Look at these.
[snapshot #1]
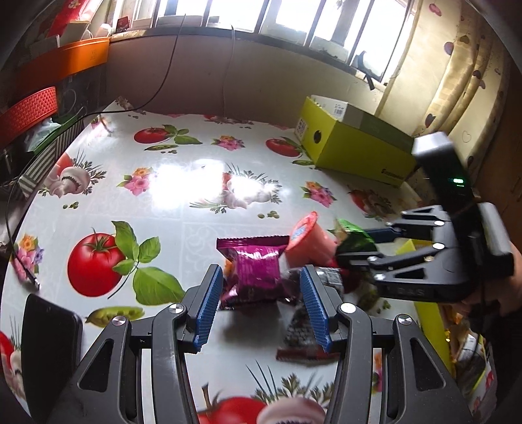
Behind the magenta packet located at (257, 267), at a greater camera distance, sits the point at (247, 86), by 306mm.
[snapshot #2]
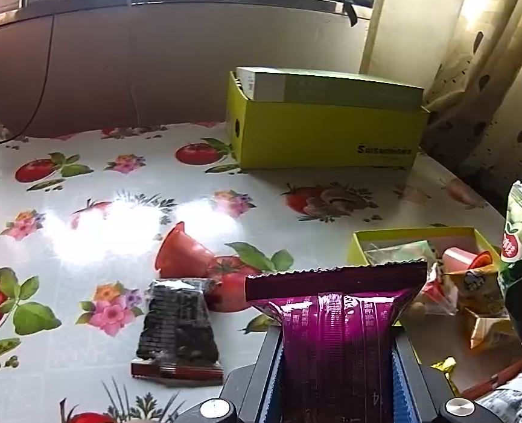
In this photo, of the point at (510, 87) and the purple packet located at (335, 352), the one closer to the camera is the purple packet located at (335, 352).
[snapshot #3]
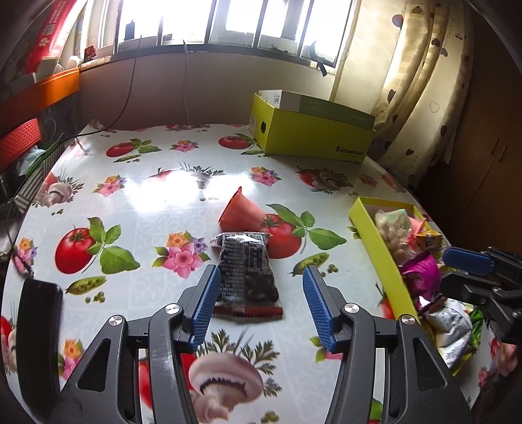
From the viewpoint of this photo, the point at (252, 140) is 420mm away.
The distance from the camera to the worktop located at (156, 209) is 228mm.
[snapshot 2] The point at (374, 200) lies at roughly 452mm from the camera.
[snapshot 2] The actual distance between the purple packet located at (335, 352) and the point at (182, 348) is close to 178mm.
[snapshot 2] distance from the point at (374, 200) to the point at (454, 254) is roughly 143mm
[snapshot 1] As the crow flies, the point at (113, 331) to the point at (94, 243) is 139mm.
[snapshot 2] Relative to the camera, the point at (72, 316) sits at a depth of 274mm.
